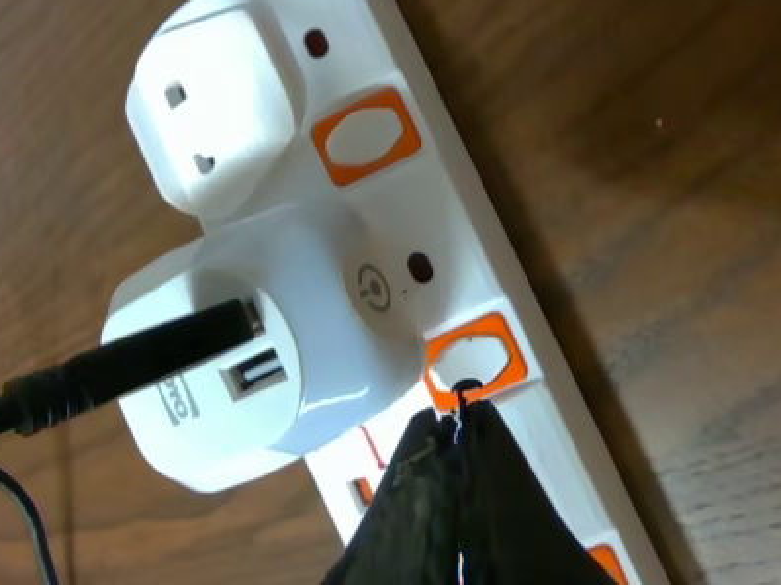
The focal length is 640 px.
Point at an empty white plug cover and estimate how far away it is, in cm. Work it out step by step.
Location: (216, 96)
Edge pixels: (176, 30), (247, 197)
Size in the image = √((247 - 176)² + (197 - 30)²) = 181 px
Physical size ≈ 4.4 cm
Depth = focal length × physical size / size in the image = 640 × 4.4 / 181 = 15.6 cm
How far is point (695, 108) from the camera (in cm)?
13.5
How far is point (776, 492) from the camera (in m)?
0.139
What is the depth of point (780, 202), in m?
0.131
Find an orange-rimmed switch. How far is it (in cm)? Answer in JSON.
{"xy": [472, 357], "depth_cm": 14.0}
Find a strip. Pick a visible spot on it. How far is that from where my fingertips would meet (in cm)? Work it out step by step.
Where the fingertips would meet: pixel (433, 463), depth ≈ 9.5 cm
Strip: pixel (382, 216), depth ≈ 14.3 cm
Ahead = object depth - fingertip depth = 14.3 - 9.5 = 4.8 cm
Right of the fingertips ≈ -1.2 cm
Down from the fingertips ≈ -3.8 cm
Straight-line distance = √(ahead² + right² + down²) = √(4.8² + (-1.2)² + (-3.8)²) = 6.2 cm
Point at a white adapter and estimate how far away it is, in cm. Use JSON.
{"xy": [269, 357], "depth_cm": 12.2}
